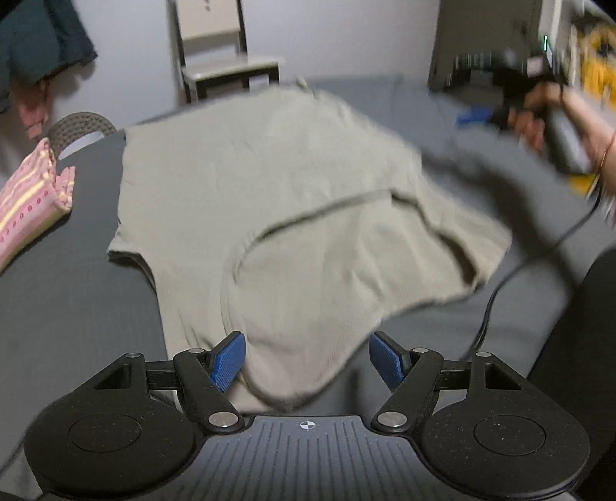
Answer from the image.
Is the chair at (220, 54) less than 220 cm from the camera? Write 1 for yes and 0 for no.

1

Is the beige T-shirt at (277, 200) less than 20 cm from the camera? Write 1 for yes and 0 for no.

0

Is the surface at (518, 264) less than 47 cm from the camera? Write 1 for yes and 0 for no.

1

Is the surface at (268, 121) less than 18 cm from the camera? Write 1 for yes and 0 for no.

0

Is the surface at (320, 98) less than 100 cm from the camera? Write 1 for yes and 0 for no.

1

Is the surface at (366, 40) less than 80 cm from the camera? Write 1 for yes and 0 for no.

0

